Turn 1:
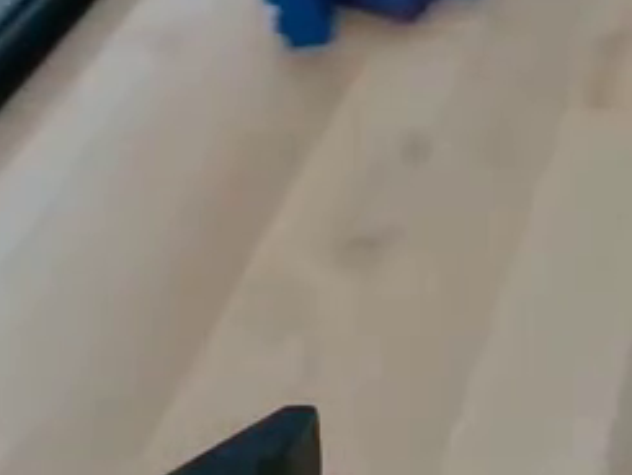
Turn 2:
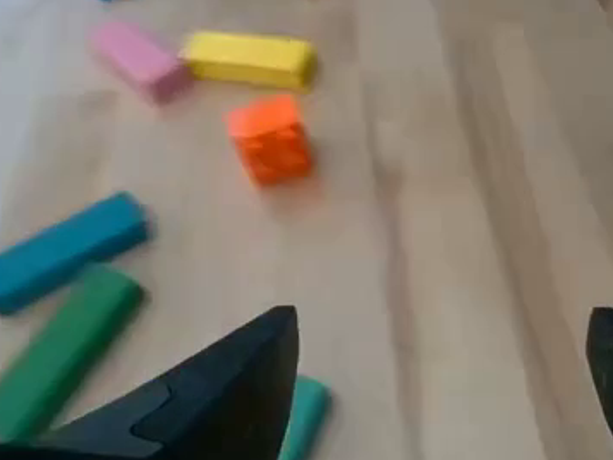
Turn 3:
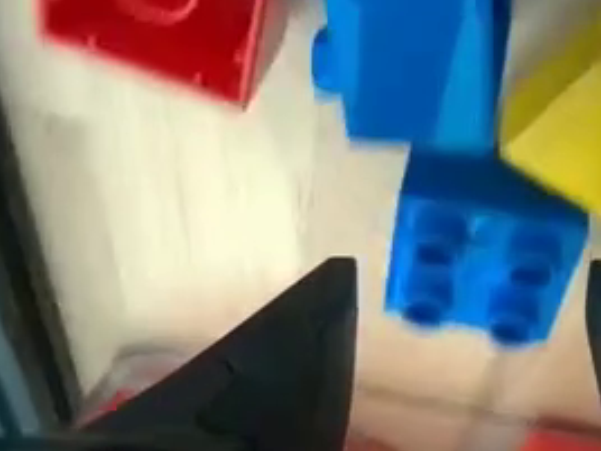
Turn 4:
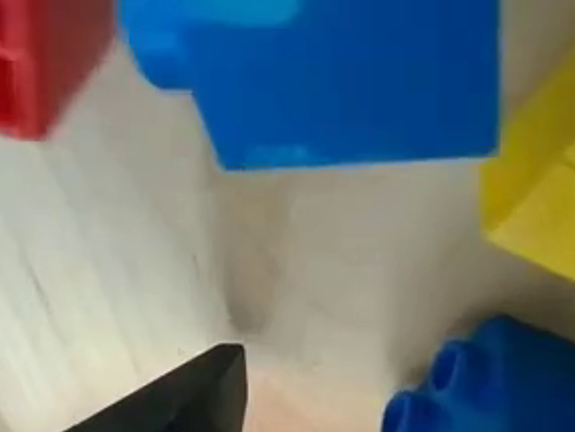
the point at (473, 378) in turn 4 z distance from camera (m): 0.089
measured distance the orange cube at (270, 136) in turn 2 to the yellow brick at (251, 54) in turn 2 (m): 0.081
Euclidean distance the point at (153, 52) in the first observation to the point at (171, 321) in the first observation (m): 0.161
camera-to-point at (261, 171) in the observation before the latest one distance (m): 0.148
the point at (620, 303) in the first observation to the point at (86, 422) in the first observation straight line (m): 0.180
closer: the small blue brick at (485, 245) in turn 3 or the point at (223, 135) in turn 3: small blue brick at (485, 245) in turn 3
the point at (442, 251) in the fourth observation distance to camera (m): 0.087
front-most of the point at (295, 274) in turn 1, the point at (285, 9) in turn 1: point at (295, 274) in turn 1
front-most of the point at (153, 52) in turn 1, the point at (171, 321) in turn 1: point at (171, 321) in turn 1
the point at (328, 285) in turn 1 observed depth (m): 0.299
